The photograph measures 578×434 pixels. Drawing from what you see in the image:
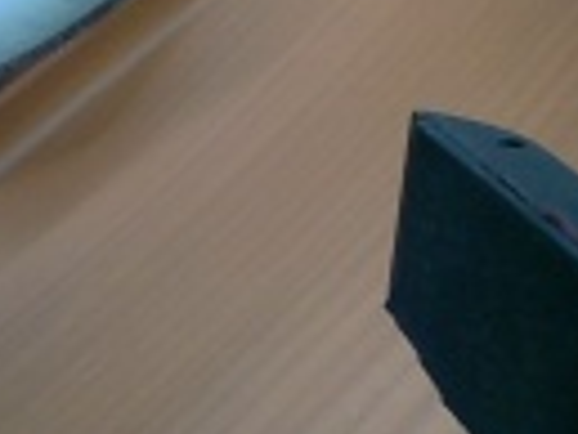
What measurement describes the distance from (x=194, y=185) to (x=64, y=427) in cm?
5.4

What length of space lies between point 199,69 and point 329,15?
33 millimetres

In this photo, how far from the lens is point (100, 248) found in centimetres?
18.8

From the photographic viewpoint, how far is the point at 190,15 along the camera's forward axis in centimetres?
20.8

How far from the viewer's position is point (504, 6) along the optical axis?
231 millimetres

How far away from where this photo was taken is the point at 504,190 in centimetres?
9.1

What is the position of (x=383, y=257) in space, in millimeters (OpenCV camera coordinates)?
(17, 8, 205)

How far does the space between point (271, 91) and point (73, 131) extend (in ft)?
0.141

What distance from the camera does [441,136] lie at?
0.100 meters

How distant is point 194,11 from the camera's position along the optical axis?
0.685 ft

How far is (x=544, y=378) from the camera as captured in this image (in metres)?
0.087

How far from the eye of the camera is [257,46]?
0.692 feet

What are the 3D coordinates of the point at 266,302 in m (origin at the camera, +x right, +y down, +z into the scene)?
(-0.005, 0.016, 0.195)

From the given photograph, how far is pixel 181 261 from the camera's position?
0.192 m

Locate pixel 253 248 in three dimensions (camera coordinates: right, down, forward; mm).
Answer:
(-8, 6, 198)
